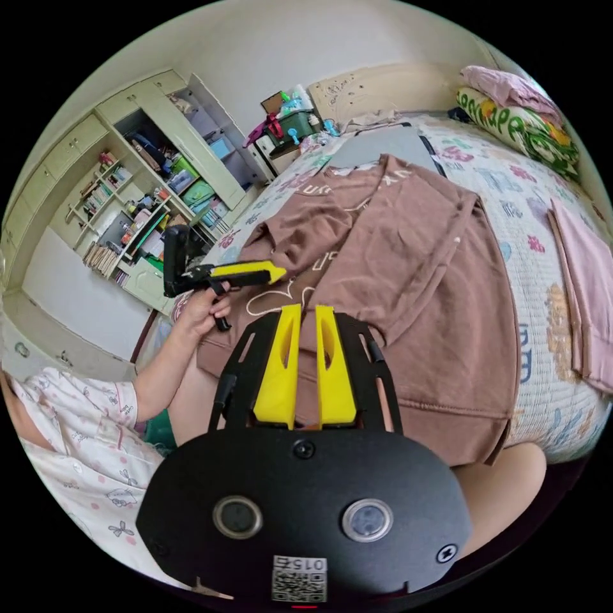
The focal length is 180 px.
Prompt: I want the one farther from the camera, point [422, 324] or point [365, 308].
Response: Point [365, 308]

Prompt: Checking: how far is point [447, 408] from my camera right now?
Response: ~0.202 meters

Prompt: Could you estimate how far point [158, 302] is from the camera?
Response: ~2.370 meters

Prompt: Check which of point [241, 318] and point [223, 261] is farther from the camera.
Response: Point [223, 261]

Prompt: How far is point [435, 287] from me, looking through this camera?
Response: ~0.287 meters

